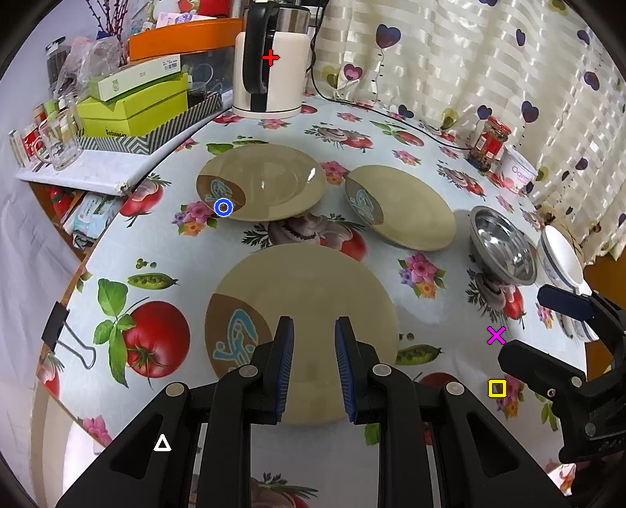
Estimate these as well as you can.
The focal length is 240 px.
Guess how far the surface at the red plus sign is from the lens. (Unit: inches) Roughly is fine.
It's roughly 12 inches from the lens.
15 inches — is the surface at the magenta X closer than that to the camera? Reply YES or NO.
YES
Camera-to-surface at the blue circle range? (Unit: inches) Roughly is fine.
The camera is 9 inches from the surface at the blue circle.
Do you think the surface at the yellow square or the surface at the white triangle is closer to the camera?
The surface at the white triangle.
